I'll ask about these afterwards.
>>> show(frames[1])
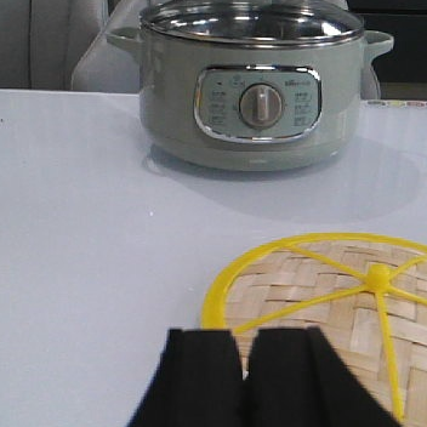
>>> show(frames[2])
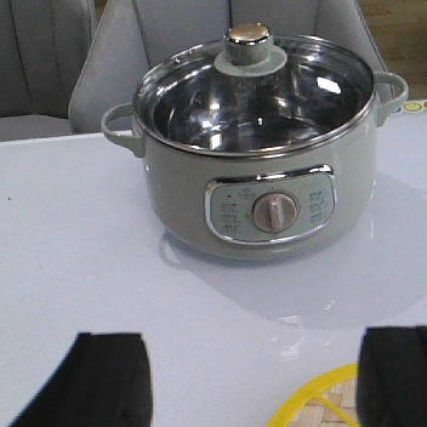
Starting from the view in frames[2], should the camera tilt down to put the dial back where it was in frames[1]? yes
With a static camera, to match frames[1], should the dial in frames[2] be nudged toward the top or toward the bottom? toward the top
